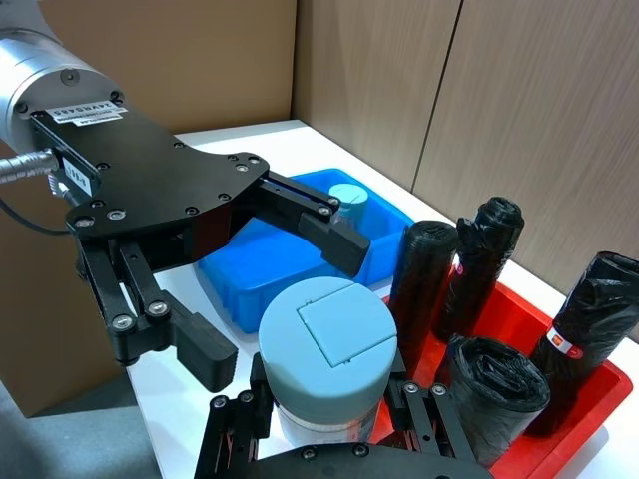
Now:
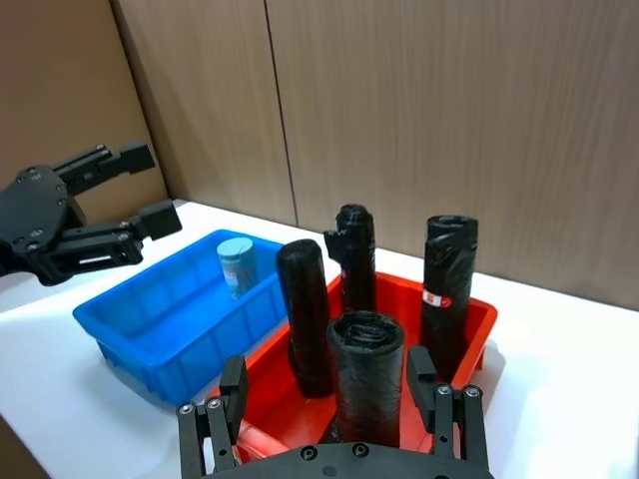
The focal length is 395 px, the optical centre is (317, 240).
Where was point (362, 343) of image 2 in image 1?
[494, 385]
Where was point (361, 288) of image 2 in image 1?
[473, 293]
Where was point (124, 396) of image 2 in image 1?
[199, 300]
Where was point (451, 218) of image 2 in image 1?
[630, 262]
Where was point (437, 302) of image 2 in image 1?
[564, 349]
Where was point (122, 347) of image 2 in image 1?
[213, 257]
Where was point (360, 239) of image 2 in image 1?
[500, 242]
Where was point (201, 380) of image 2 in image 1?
hidden
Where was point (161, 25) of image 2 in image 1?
out of view
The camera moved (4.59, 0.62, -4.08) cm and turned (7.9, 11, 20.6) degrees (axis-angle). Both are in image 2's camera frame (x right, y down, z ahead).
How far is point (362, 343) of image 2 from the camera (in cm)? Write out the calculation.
Same point in image 1: (494, 385)
Lens distortion: small
Corrected for the turn = (494, 385) rotated by (-7.9, -11, -20.6) degrees = (464, 377)
Disparity in x = 464 - 362 = 102 px
Pixels from centre = 464 - 317 = 147 px
Depth = (focal length * move right - pixels from centre * move ahead) / disparity = (395 * 4.59 - 147 * (-4.08)) / 102 = (1813.05 - (-599.76)) / 102 = 2412.81 / 102 = 23.7 cm
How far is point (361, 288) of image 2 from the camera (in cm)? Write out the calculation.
Same point in image 1: (473, 293)
Lens distortion: small
Corrected for the turn = (473, 293) rotated by (-7.9, -11, -20.6) degrees = (412, 300)
Disparity in x = 412 - 361 = 51 px
Pixels from centre = 412 - 317 = 95 px
Depth = (focal length * move right - pixels from centre * move ahead) / disparity = (395 * 4.59 - 95 * (-4.08)) / 51 = (1813.05 - (-387.6)) / 51 = 2200.65 / 51 = 43.1 cm
